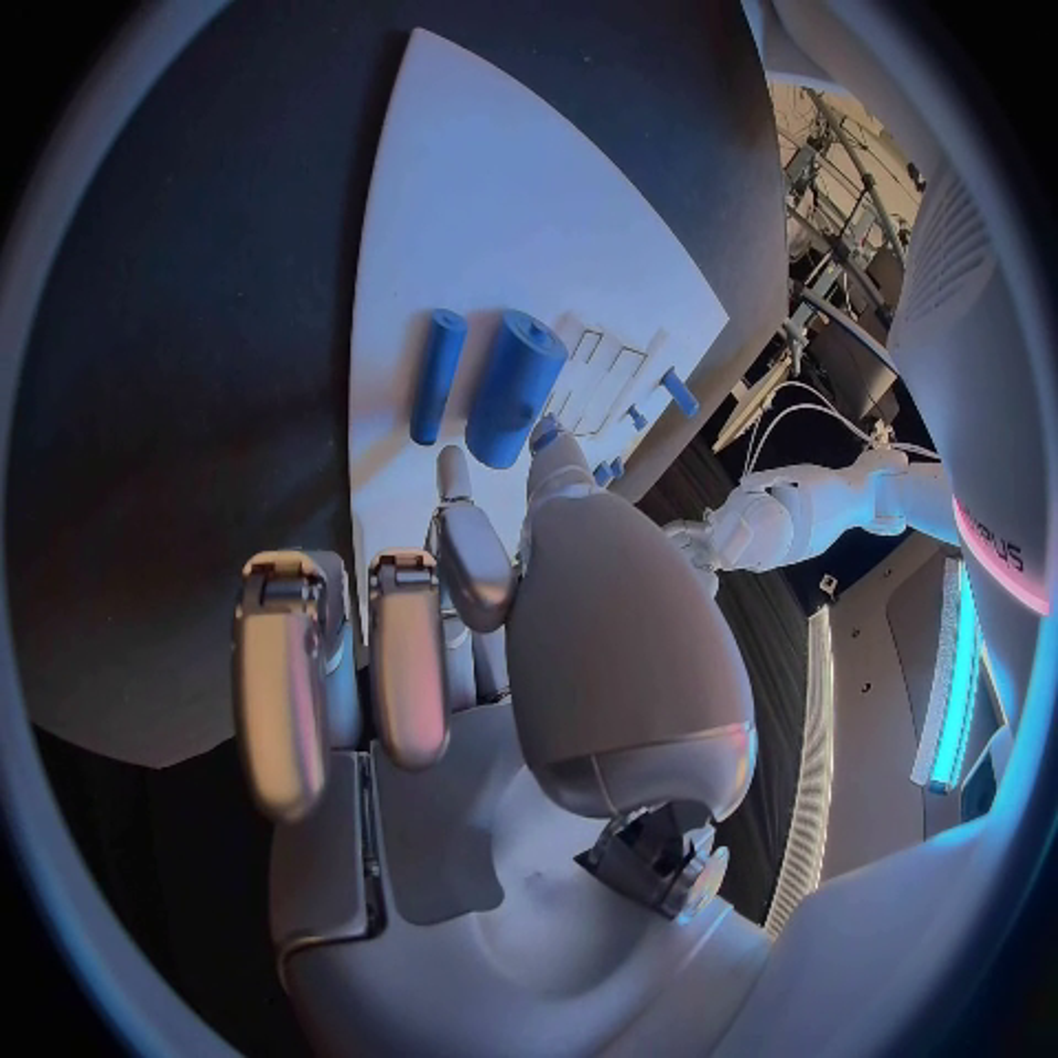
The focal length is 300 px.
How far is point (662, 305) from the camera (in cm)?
18.9
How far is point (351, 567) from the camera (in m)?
0.194
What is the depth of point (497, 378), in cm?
12.8
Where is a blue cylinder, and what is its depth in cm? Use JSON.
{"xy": [527, 358], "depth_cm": 11.7}
